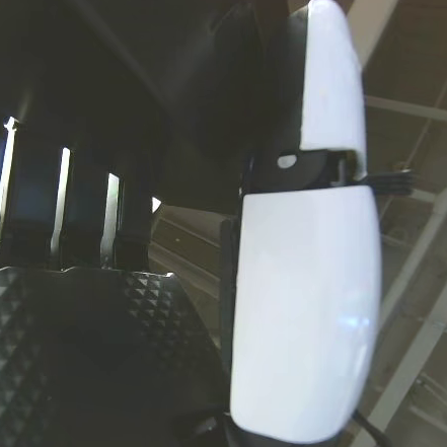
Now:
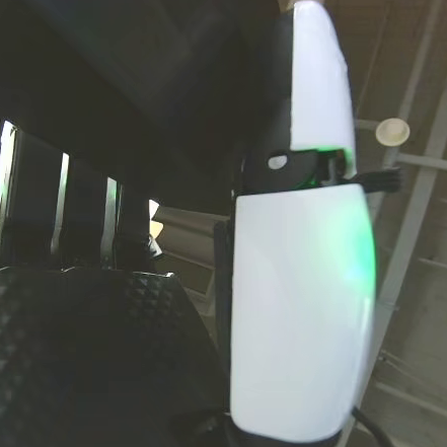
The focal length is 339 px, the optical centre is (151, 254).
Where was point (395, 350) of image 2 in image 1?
[438, 375]
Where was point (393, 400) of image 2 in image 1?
[426, 427]
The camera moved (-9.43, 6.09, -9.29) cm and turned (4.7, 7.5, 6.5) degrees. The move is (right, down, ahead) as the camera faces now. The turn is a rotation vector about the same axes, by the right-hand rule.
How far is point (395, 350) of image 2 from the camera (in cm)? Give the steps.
Match in image 1: (438, 375)
Lens distortion: too large to triangulate
Estimated depth ≈ 215.8 cm
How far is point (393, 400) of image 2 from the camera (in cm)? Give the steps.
Match in image 1: (426, 427)
Lens distortion: too large to triangulate
Estimated depth ≈ 215.5 cm
